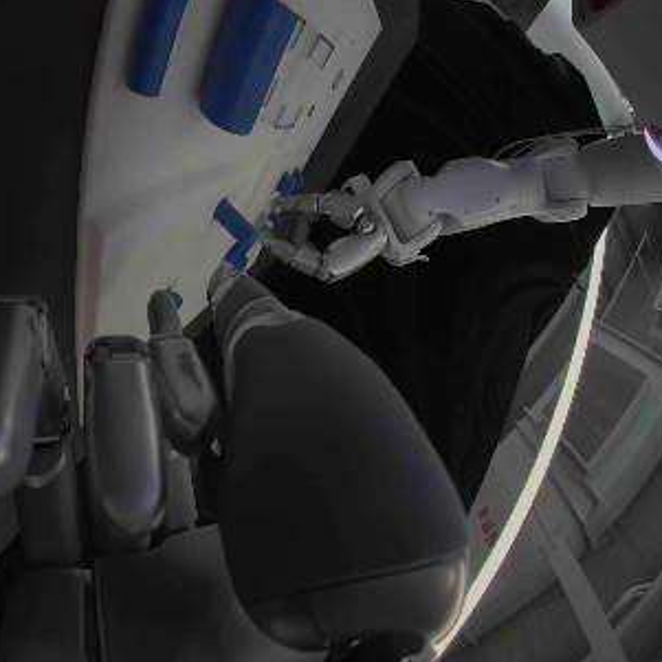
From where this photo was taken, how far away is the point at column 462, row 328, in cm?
107.5

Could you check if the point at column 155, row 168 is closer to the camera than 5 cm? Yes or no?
No.

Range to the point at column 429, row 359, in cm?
105.1

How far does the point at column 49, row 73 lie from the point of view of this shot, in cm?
4.9

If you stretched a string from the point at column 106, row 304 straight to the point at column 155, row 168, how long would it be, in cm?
6.9

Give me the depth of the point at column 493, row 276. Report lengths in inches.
43.1

